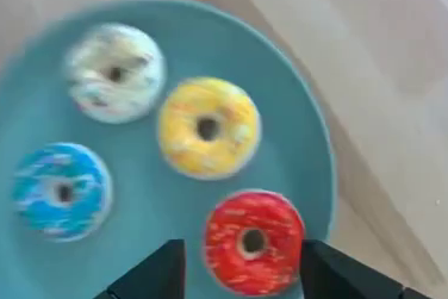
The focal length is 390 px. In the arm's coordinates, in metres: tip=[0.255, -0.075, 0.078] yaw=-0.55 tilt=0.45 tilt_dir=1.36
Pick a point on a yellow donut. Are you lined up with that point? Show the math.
Yellow donut: pixel (206, 126)
Spot straight below the gripper: (260, 243)
Error right in the picture ≈ -0.025 m
Error up in the picture ≈ 0.055 m
Picture right, in the arm's axes = (cos(yaw), sin(yaw)) = (cos(-0.55), sin(-0.55)) = (0.853, -0.523)
Picture up, in the arm's axes = (-sin(yaw), cos(yaw)) = (0.523, 0.853)
Move = error right × picture right + error up × picture up = -0.025 × (0.853, -0.523) + 0.055 × (0.523, 0.853) = (0.007, 0.060) m
Target = tip + move = (0.255, -0.075) + (0.007, 0.060) = (0.262, -0.015) m
Distance to move = √(0.007² + 0.060²) = 0.060 m
Lined up (within 0.02 m)? 0.060 ≥ 0.02, so no
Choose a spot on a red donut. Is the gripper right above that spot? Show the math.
Red donut: pixel (253, 243)
Spot straight below the gripper: (260, 243)
Error right in the picture ≈ -0.003 m
Error up in the picture ≈ -0.001 m
Picture right, in the arm's axes = (cos(yaw), sin(yaw)) = (cos(-0.55), sin(-0.55)) = (0.853, -0.523)
Picture up, in the arm's axes = (-sin(yaw), cos(yaw)) = (0.523, 0.853)
Move = error right × picture right + error up × picture up = -0.003 × (0.853, -0.523) + (-0.001) × (0.523, 0.853) = (-0.003, 0.001) m
Target = tip + move = (0.255, -0.075) + (-0.003, 0.001) = (0.252, -0.074) m
Distance to move = √((-0.003)² + 0.001²) = 0.003 m
Lined up (within 0.02 m)? 0.003 < 0.02, so yes
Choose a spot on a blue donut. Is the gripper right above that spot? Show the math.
Blue donut: pixel (61, 192)
Spot straight below the gripper: (260, 243)
Error right in the picture ≈ -0.098 m
Error up in the picture ≈ 0.023 m
Picture right, in the arm's axes = (cos(yaw), sin(yaw)) = (cos(-0.55), sin(-0.55)) = (0.853, -0.523)
Picture up, in the arm's axes = (-sin(yaw), cos(yaw)) = (0.523, 0.853)
Move = error right × picture right + error up × picture up = -0.098 × (0.853, -0.523) + 0.023 × (0.523, 0.853) = (-0.072, 0.071) m
Target = tip + move = (0.255, -0.075) + (-0.072, 0.071) = (0.183, -0.004) m
Distance to move = √((-0.072)² + 0.071²) = 0.101 m
Lined up (within 0.02 m)? 0.101 ≥ 0.02, so no
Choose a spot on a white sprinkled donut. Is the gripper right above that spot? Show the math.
White sprinkled donut: pixel (113, 72)
Spot straight below the gripper: (260, 243)
Error right in the picture ≈ -0.070 m
Error up in the picture ≈ 0.082 m
Picture right, in the arm's axes = (cos(yaw), sin(yaw)) = (cos(-0.55), sin(-0.55)) = (0.853, -0.523)
Picture up, in the arm's axes = (-sin(yaw), cos(yaw)) = (0.523, 0.853)
Move = error right × picture right + error up × picture up = -0.070 × (0.853, -0.523) + 0.082 × (0.523, 0.853) = (-0.017, 0.107) m
Target = tip + move = (0.255, -0.075) + (-0.017, 0.107) = (0.238, 0.032) m
Distance to move = √((-0.017)² + 0.107²) = 0.108 m
Lined up (within 0.02 m)? 0.108 ≥ 0.02, so no
